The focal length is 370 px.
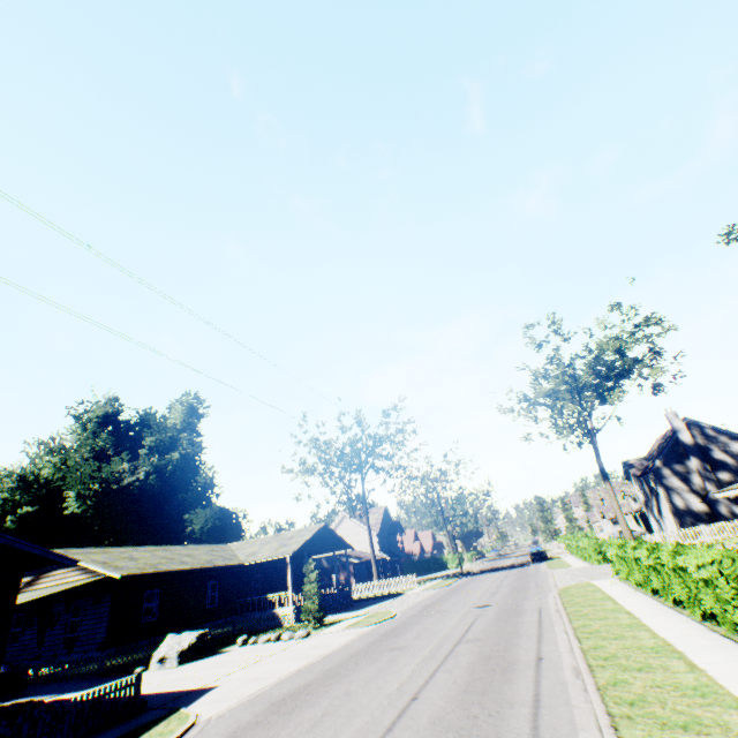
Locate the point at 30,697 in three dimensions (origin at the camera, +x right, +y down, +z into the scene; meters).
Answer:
(-15.43, 14.96, 16.83)

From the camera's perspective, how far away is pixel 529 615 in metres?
15.1

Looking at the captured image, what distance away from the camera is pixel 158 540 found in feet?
136

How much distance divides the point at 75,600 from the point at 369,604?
1982 centimetres

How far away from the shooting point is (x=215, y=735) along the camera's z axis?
27.4ft

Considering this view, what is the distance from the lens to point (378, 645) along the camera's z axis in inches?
569

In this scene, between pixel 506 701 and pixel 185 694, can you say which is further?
pixel 185 694

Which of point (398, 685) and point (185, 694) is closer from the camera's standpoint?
point (398, 685)

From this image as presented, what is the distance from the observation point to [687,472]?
1499 inches

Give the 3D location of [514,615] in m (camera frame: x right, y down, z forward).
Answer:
(6.16, 10.39, 15.57)

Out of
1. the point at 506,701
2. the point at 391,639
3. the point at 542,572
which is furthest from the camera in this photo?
the point at 542,572

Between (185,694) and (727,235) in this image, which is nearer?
(185,694)

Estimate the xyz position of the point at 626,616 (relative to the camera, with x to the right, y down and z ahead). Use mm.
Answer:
(8179, 7850, 11711)

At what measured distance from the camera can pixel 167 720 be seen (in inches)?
381

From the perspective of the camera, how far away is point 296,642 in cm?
1830

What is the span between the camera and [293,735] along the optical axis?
760 cm

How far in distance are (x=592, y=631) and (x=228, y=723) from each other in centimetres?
1009

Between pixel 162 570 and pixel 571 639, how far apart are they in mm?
22028

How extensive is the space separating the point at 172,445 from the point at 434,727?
4671cm

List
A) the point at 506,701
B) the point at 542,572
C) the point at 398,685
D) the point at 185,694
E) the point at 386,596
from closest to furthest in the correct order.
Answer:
the point at 506,701 < the point at 398,685 < the point at 185,694 < the point at 542,572 < the point at 386,596

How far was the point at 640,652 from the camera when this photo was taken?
843cm

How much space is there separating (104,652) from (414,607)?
1721 centimetres

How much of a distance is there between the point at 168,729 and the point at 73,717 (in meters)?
2.72
